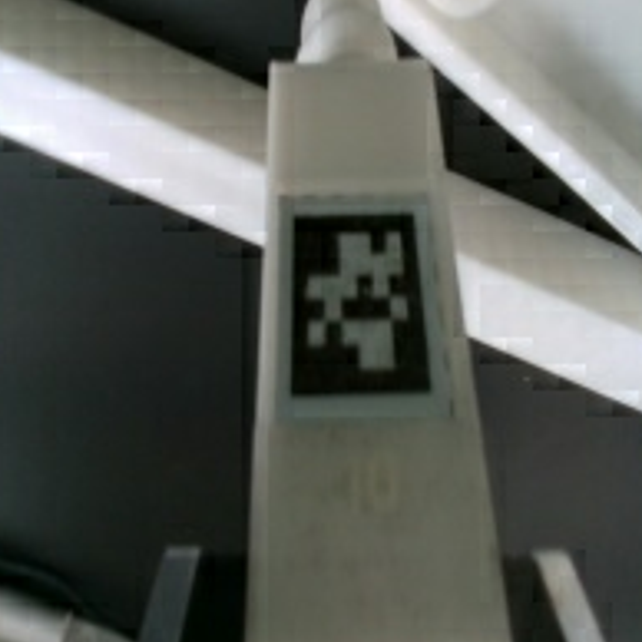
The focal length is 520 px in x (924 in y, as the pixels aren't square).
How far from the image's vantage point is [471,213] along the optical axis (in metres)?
0.197

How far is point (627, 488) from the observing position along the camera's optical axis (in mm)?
263

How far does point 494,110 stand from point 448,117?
0.036 meters

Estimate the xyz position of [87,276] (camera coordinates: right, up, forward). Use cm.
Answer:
(-11.3, 1.2, 25.4)

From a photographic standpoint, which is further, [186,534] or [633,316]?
[186,534]

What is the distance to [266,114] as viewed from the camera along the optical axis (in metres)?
0.196

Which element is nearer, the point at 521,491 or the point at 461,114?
the point at 461,114

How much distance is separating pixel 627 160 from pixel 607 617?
0.185 meters

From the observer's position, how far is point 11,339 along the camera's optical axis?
27.9 cm

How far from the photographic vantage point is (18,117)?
18.6 centimetres

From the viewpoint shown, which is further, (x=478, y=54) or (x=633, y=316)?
(x=633, y=316)

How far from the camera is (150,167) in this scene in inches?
7.38

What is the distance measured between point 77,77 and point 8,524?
0.804 feet

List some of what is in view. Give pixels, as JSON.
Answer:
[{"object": "leg", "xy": [362, 339]}]

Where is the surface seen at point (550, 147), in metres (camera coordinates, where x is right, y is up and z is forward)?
(0.072, 0.031, 0.163)

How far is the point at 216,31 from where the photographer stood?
0.646 ft

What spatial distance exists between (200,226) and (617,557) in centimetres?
24.0

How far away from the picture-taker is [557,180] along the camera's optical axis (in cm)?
20.3
